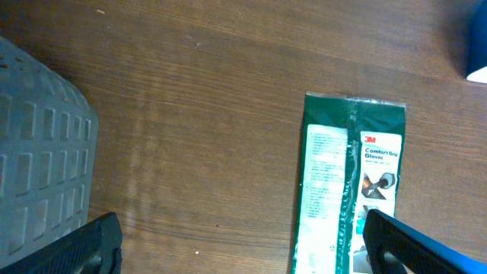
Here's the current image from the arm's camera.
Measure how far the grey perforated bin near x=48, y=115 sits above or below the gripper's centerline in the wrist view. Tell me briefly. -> Shift 0.1 cm up to line up.
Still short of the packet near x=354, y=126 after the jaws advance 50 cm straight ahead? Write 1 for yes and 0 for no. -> 0
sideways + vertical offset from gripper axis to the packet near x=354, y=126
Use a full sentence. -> Move the gripper 14.6 cm to the right and 5.9 cm down.
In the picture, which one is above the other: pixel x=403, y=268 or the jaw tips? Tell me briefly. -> The jaw tips appear above pixel x=403, y=268 in the picture.
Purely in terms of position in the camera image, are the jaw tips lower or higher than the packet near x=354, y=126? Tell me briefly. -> In the camera image, the jaw tips appear lower than the packet near x=354, y=126.
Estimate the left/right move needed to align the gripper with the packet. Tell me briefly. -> 14.6 cm to the right.
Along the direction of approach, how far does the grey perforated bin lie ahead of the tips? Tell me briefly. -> It's 11.5 cm.
